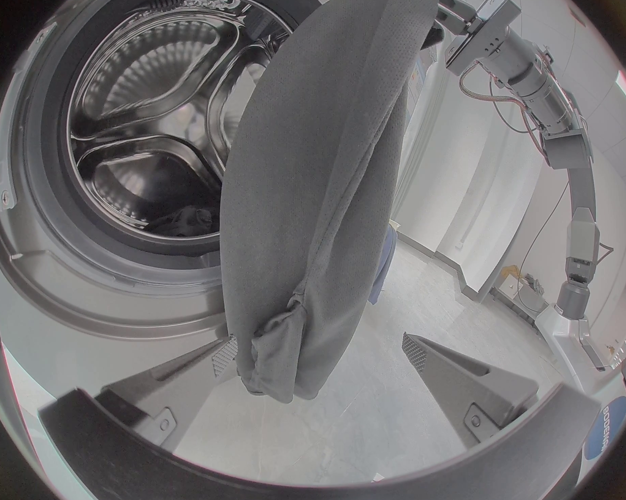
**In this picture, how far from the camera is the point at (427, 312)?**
From where the picture was taken, the point at (427, 312) is about 813 mm away.

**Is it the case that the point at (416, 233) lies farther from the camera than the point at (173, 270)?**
Yes.

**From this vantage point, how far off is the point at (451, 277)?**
From the look of it, the point at (451, 277) is 1576 mm from the camera.

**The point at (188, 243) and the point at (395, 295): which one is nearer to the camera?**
Comparing the point at (188, 243) with the point at (395, 295), the nearer to the camera is the point at (188, 243).

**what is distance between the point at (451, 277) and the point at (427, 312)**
The 3D distance between the point at (451, 277) and the point at (427, 312) comes to 1154 mm.

